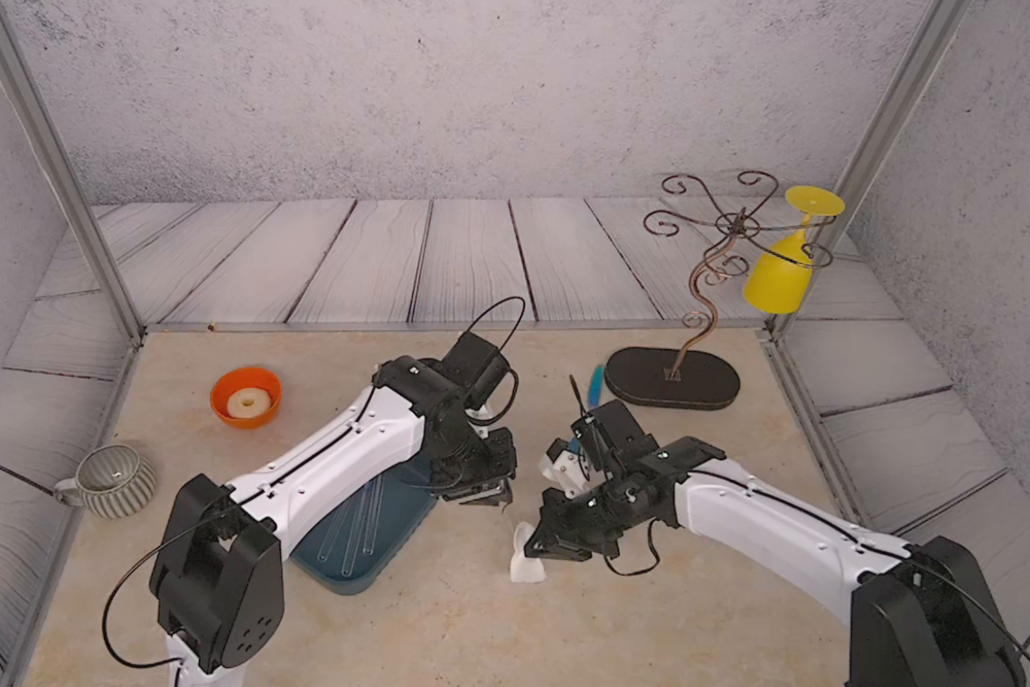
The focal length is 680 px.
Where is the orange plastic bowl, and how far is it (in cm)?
(245, 397), 108.6 cm
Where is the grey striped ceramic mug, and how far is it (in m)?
(98, 484), 1.008 m
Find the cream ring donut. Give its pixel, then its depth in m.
(243, 402), 1.077 m
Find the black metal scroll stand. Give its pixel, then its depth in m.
(688, 379), 1.129 m
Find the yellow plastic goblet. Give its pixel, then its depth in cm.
(779, 280), 98.8 cm
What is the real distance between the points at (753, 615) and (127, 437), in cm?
95.0
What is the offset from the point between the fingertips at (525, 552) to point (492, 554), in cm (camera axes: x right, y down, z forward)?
-2.9, 3.0, 10.5
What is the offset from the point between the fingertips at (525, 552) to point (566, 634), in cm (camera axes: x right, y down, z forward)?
5.9, 11.4, 3.4
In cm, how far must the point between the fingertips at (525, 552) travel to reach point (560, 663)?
14.8
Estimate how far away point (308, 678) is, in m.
0.846
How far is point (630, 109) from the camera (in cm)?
97.1
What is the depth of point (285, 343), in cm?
122.4
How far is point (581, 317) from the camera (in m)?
1.266
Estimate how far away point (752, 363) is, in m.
1.184
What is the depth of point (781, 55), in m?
0.908
